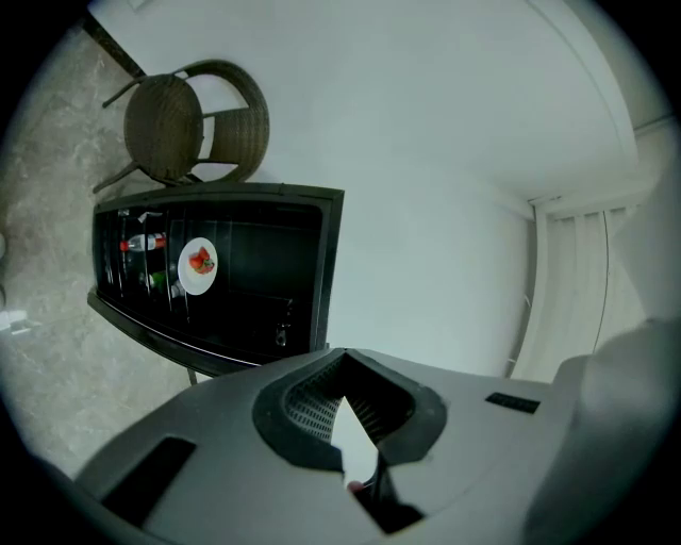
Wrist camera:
Depth check: which is nearer the camera, the plate at 199,267 or the fridge at 267,310? The closer one is the plate.
Which of these is closer to the viewer: the point at 374,171 or the point at 208,346? The point at 208,346 is in front.
Let me know whether the point at 236,235 is farther from the camera than 1.2 m. Nope.
What's the camera depth reading for the point at 324,294? 0.296 m or so.
Is the distance from the camera to the point at 376,244 greater than the distance to the point at 297,243? Yep.
In this photo, does the point at 393,344 lie less than 0.43 m from the point the shot was taken from? Nope.
